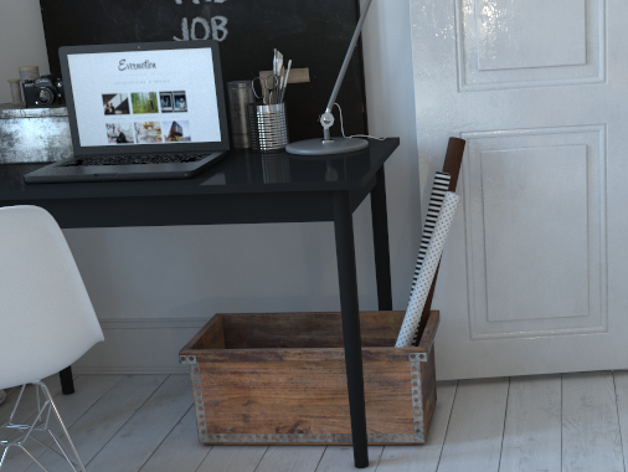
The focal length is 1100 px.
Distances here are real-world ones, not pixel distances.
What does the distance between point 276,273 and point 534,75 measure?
1029 mm

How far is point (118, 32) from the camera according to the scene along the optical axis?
3.37 meters

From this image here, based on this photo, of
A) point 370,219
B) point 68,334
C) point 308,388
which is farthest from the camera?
point 370,219

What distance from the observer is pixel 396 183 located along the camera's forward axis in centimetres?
336

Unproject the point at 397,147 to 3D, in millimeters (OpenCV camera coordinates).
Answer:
(254, -267, 3334)

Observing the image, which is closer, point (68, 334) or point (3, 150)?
point (68, 334)

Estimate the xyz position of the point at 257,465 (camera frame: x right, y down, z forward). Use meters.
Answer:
(-0.15, 0.60, 2.89)

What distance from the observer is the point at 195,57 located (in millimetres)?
3003

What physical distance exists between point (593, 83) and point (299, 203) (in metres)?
0.97

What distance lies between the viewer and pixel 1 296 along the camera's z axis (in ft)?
7.56

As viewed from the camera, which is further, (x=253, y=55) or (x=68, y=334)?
(x=253, y=55)

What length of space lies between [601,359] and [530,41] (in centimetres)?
97

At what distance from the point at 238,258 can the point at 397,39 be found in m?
0.85

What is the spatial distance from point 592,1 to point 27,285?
5.57 ft

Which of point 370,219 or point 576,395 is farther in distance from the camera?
point 370,219

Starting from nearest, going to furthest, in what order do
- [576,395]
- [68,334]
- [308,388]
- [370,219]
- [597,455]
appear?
1. [68,334]
2. [597,455]
3. [308,388]
4. [576,395]
5. [370,219]

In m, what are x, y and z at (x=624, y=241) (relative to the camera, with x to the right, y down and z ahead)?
(0.91, 0.01, 3.17)

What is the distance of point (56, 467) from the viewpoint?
3.00m

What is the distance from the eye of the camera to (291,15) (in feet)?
10.7

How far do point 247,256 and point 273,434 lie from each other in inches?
28.4

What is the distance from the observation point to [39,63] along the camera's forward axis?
11.5ft

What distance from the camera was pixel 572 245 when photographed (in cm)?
318

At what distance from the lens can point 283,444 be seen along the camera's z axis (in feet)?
9.83
